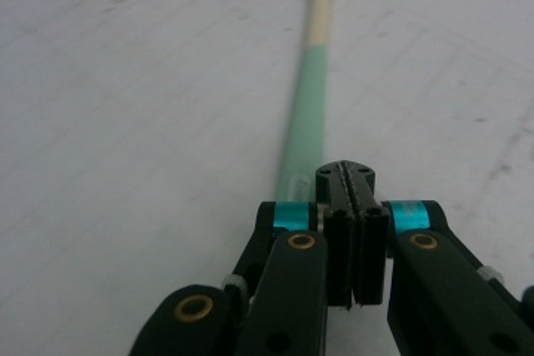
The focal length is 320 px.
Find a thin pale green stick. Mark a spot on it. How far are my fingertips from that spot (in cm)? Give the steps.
Where the fingertips would meet: at (333, 196), depth: about 11.2 cm
Thin pale green stick: at (304, 135), depth: about 12.4 cm
Forward = object depth - fingertip depth = 12.4 - 11.2 = 1.2 cm
Right of the fingertips: about -1.0 cm
Down from the fingertips: about -2.3 cm
Total distance = sqrt(forward^2 + right^2 + down^2) = sqrt(1.2^2 + (-1.0)^2 + (-2.3)^2) = 2.8 cm
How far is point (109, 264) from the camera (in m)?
0.102
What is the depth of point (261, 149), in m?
0.123
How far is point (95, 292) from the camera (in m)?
0.098
